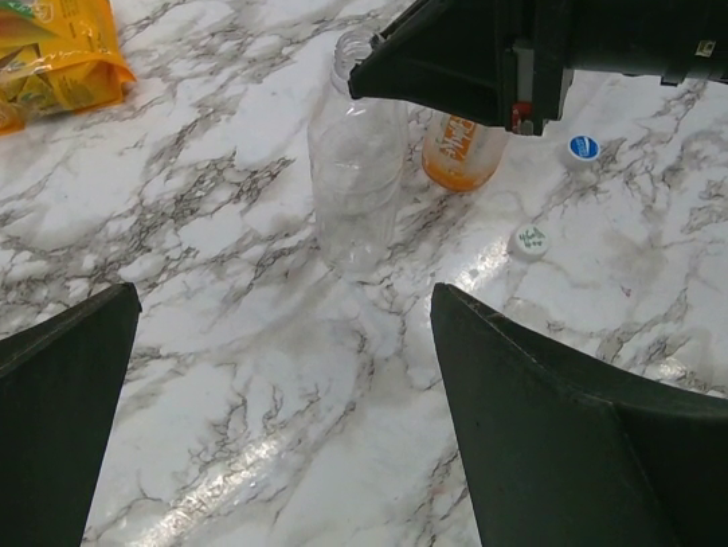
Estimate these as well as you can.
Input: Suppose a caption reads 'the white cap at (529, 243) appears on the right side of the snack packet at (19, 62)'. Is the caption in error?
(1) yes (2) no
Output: 2
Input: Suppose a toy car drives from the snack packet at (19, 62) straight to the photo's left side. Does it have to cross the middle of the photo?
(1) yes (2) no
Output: 2
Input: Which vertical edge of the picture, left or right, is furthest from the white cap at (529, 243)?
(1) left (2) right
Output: 1
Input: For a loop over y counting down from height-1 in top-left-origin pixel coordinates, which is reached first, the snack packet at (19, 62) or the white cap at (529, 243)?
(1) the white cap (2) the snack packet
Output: 1
